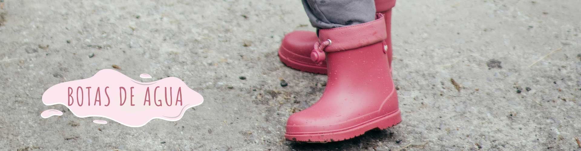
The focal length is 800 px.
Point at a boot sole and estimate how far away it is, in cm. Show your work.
Location: (349, 131)
Opposite edges: (287, 139), (401, 118)
Apparent span = √((401 − 287)² + (139 − 118)²) = 116 px
Actual span ≈ 16.5 cm
Depth = focal length × actual span / apparent span = 800 × 16.5 / 116 = 113.8 cm
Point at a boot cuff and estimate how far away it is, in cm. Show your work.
Location: (355, 35)
Opposite edges: (320, 40), (385, 28)
Apparent span = √((385 − 320)² + (40 − 28)²) = 66 px
Actual span ≈ 9.4 cm
Depth = focal length × actual span / apparent span = 800 × 9.4 / 66 = 113.9 cm
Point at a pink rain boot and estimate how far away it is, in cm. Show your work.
Location: (349, 86)
Opposite edges: (326, 141), (381, 13)
Apparent span = √((381 − 326)² + (141 − 13)²) = 139 px
Actual span ≈ 20.1 cm
Depth = focal length × actual span / apparent span = 800 × 20.1 / 139 = 115.7 cm
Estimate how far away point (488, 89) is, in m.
1.36
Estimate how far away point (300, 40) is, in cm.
141.3
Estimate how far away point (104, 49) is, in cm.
142.5
